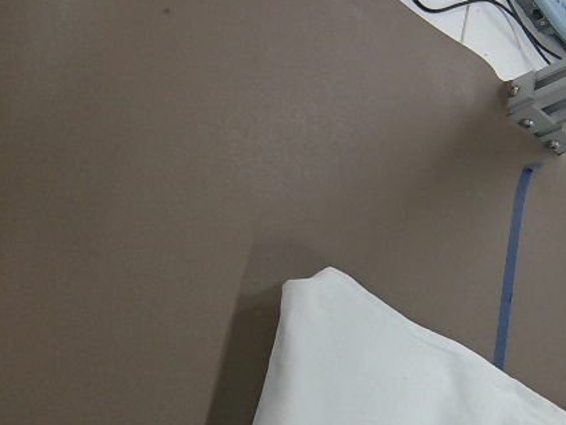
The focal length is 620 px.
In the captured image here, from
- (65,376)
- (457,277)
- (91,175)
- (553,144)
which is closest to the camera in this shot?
(65,376)

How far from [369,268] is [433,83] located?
15.0 centimetres

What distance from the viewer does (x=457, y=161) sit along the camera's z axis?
421 millimetres

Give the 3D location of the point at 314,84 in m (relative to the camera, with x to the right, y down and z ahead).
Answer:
(0.019, -0.076, 0.367)

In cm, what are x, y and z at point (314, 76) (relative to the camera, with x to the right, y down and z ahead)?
(1.9, -8.1, 36.9)

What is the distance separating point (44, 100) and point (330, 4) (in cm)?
19.4

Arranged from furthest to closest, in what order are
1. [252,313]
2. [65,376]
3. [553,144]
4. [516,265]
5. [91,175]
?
1. [553,144]
2. [516,265]
3. [252,313]
4. [91,175]
5. [65,376]

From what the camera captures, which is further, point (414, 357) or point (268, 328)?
point (414, 357)

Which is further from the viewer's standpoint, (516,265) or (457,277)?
(516,265)

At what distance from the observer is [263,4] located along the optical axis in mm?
361

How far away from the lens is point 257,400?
0.301 meters

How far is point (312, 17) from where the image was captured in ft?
1.245

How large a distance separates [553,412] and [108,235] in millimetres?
310

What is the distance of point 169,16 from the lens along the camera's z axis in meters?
0.325

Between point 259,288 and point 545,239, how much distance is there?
0.250 metres

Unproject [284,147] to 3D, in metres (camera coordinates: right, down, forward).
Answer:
(0.001, -0.036, 0.344)

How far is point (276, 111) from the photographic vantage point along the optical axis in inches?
13.68

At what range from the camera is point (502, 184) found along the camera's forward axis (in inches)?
17.36

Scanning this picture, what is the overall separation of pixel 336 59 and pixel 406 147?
0.236 ft

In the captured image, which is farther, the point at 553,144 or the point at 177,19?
the point at 553,144

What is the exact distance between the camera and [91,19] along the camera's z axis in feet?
0.986

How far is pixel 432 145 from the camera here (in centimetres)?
41.0

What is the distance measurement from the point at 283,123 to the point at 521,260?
20.7cm
